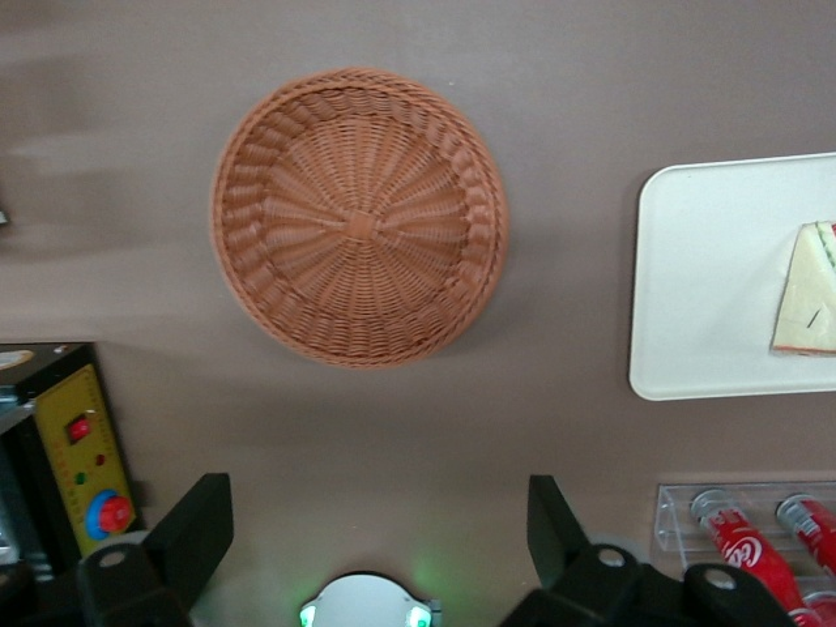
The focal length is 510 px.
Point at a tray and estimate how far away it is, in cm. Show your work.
Pixel: (712, 289)
Edge pixels: (732, 162), (732, 395)
Apparent span = 395 - 162 = 233 px
True span ≈ 26.5 cm
Depth = focal length * true span / apparent span = 510 * 26.5 / 233 = 58.0 cm
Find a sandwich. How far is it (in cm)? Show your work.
Pixel: (810, 294)
Edge pixels: (803, 225), (803, 353)
Apparent span = 353 - 225 = 128 px
True span ≈ 14.5 cm
Depth = focal length * true span / apparent span = 510 * 14.5 / 128 = 57.8 cm
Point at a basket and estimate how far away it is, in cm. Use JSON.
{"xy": [359, 216], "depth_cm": 52.8}
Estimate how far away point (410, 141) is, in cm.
50.1
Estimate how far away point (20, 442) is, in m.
0.51
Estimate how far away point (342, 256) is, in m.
0.54
